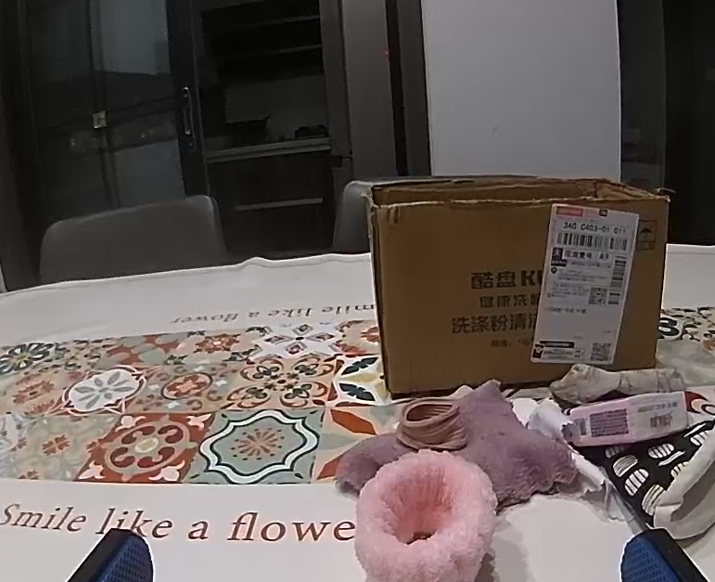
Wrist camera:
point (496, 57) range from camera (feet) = 5
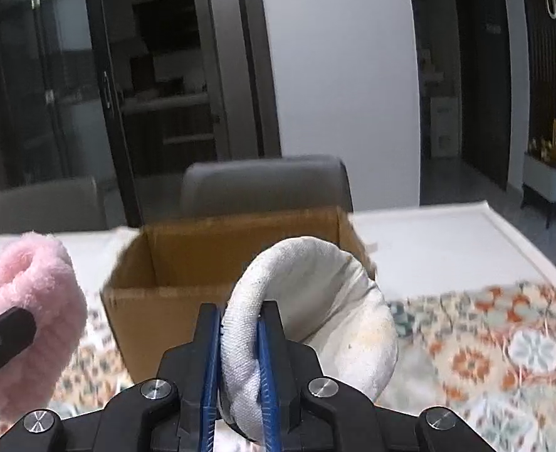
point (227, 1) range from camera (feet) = 5
